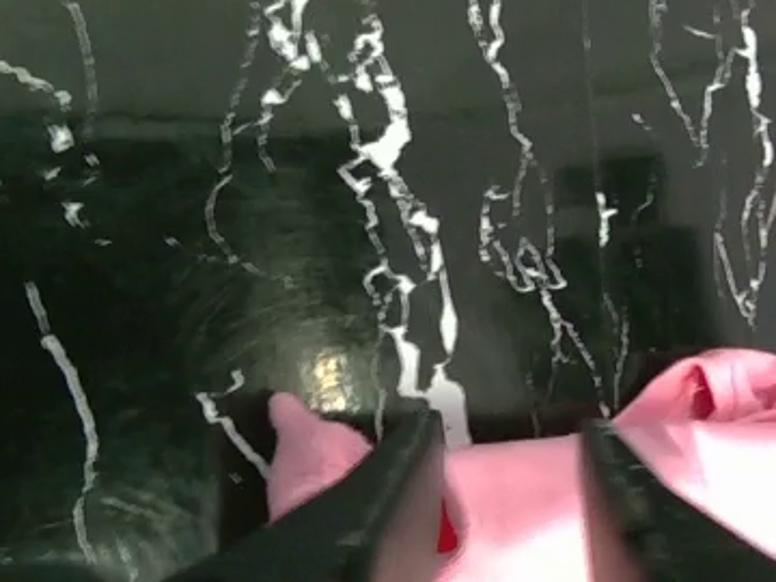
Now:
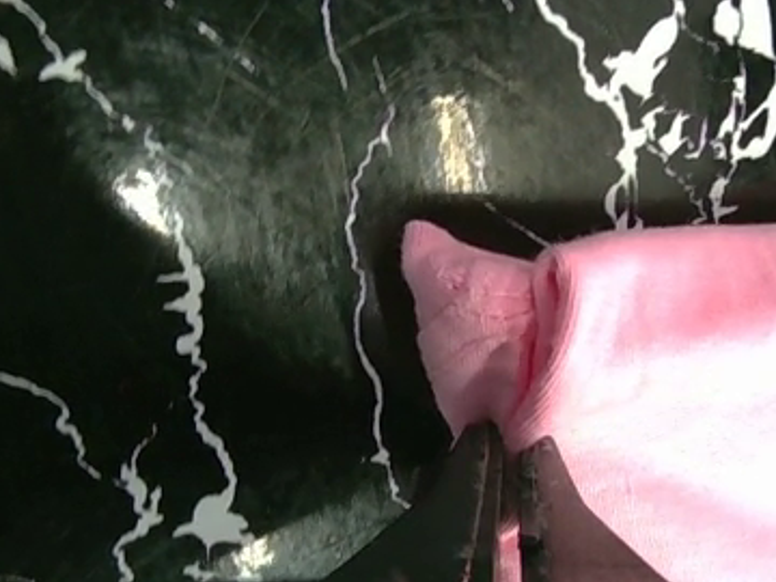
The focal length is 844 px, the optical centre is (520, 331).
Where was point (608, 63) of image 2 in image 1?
hidden
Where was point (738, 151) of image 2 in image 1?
hidden
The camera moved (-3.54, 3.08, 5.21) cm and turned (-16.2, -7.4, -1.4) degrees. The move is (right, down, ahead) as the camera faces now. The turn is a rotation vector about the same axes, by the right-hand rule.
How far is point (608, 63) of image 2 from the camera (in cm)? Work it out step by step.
In image 1: hidden, so can't triangulate
Estimated depth ≈ 15.1 cm
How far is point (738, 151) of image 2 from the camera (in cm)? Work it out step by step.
In image 1: hidden, so can't triangulate
Estimated depth ≈ 17.9 cm
